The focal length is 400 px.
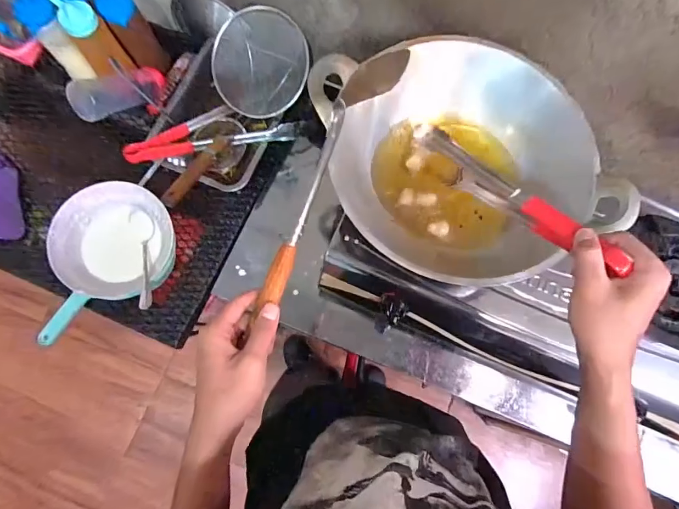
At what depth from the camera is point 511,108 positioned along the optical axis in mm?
589

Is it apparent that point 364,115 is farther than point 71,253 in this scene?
No

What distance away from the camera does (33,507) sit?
4.578 ft

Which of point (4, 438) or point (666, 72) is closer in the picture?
point (666, 72)

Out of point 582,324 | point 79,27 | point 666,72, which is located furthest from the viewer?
point 79,27

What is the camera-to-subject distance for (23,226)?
881 millimetres

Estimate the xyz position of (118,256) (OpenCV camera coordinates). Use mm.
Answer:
(-385, 6, 720)

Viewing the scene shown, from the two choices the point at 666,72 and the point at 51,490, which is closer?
the point at 666,72

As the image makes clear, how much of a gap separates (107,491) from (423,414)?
51.03 inches

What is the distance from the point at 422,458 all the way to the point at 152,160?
69.9 centimetres

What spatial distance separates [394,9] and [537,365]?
1.984 feet

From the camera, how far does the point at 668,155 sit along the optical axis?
66.7 cm

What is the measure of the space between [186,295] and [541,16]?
74.1 cm

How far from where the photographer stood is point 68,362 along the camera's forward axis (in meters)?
1.518

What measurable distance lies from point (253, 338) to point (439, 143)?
1.181ft

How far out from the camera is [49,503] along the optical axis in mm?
1388

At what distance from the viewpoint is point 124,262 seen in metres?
0.719

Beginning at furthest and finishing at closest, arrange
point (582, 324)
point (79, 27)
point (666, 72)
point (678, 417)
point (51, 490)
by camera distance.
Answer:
1. point (51, 490)
2. point (79, 27)
3. point (678, 417)
4. point (666, 72)
5. point (582, 324)

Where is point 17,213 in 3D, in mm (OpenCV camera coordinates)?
(-666, -83, 864)

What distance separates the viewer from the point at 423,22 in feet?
2.165

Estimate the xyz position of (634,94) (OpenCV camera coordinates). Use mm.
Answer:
(430, -232, 590)

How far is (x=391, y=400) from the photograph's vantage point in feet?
2.181

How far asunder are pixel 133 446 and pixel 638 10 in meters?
1.751
